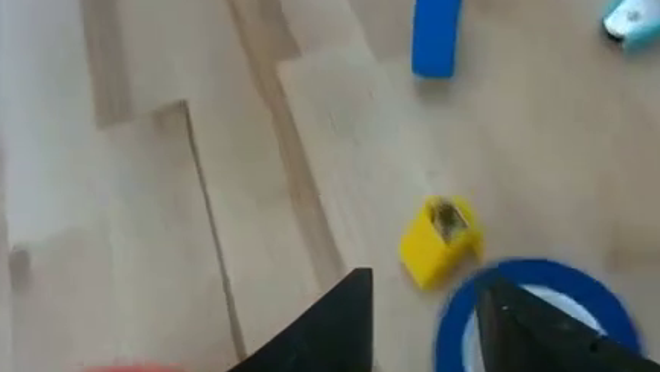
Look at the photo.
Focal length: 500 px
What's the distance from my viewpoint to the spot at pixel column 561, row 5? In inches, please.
Looks like 8 inches.
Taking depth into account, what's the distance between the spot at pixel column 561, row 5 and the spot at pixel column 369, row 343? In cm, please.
About 19 centimeters apart.
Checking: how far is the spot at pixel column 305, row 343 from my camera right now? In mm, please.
The camera is 71 millimeters from the spot at pixel column 305, row 343.
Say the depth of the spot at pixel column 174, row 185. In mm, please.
That's 216 millimeters.
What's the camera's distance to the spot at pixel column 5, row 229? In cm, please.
22 centimeters or so.
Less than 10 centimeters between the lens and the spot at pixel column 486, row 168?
No
